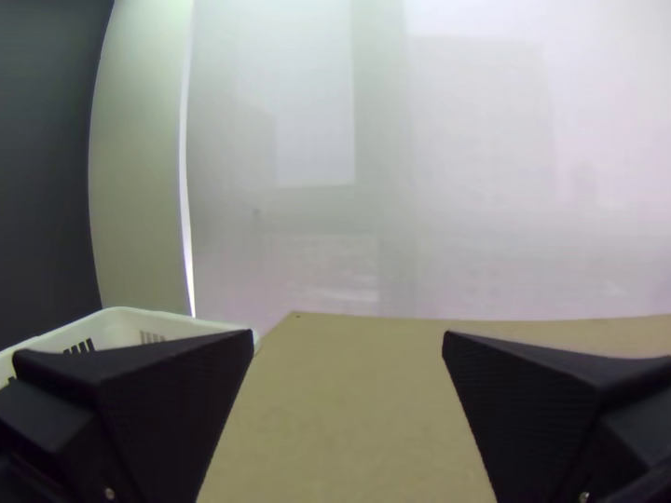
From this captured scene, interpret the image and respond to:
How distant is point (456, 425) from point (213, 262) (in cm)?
71.7

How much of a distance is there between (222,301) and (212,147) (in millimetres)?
403

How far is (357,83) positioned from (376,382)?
0.581 metres

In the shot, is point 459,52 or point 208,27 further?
point 208,27

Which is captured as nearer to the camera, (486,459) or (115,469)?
(115,469)

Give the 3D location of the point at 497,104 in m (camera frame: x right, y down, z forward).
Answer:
(0.329, -0.305, 0.552)

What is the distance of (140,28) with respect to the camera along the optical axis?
74.7 cm

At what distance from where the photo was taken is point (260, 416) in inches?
10.36

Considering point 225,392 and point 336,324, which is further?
point 336,324

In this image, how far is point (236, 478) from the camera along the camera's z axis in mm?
187

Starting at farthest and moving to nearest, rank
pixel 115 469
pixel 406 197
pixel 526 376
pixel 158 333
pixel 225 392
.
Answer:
pixel 406 197 > pixel 158 333 > pixel 225 392 > pixel 526 376 > pixel 115 469

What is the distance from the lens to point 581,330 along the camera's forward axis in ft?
1.219

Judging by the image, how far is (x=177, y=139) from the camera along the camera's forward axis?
0.772 metres

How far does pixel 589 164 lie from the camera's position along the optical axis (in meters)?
0.515

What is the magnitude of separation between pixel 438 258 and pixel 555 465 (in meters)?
0.625

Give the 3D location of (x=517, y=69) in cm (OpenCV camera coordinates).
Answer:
(38.1, -39.0, 52.1)

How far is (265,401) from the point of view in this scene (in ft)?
0.935

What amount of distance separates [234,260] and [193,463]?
2.465 ft

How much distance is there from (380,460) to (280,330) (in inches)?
10.77

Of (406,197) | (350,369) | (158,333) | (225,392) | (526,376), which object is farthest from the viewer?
(406,197)

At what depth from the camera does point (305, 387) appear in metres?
0.313

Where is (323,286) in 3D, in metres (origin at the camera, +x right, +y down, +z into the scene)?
(-0.027, 0.079, 0.726)

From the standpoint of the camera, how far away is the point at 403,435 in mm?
234
